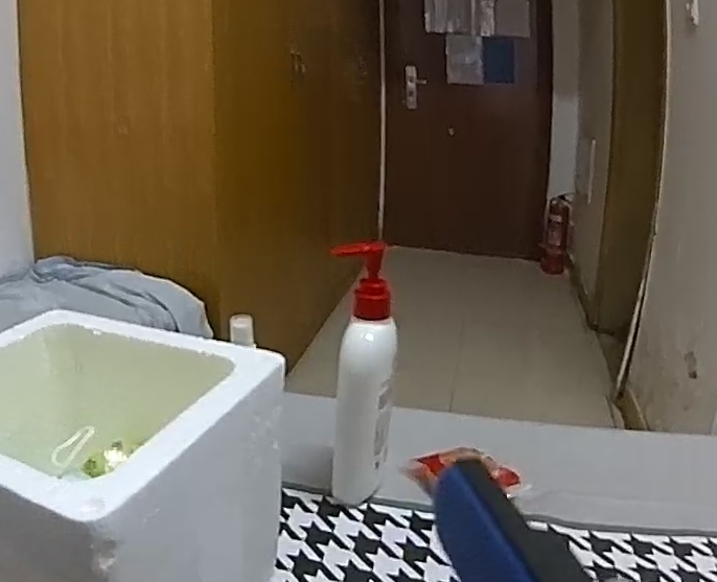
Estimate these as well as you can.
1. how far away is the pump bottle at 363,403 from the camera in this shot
about 45.5 cm
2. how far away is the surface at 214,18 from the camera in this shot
about 140.1 cm
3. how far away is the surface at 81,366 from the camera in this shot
about 39.4 cm
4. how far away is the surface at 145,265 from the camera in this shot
about 161.9 cm
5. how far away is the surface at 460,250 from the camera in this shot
about 403.3 cm
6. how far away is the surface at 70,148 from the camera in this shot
about 155.4 cm
